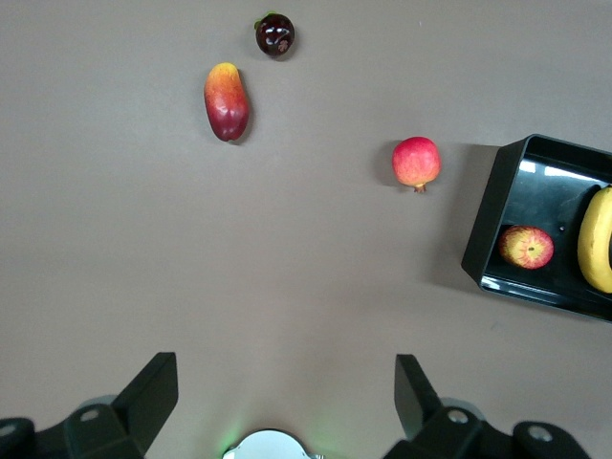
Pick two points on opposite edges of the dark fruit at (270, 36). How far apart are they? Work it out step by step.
True size: about 6.2 cm
Opposite edges: (257, 43), (293, 25)
Size in the image = sqrt((293 - 257)^2 + (43 - 25)^2) = 40 px
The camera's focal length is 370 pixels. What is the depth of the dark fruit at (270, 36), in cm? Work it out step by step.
Distance from the camera = focal length * true size / size in the image = 370 * 6.2 / 40 = 57.4 cm
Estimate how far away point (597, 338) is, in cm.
67.5
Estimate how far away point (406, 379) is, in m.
0.131
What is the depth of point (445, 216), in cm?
64.8
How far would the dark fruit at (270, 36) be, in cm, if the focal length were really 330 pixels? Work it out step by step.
Distance from the camera = focal length * true size / size in the image = 330 * 6.2 / 40 = 51.1 cm
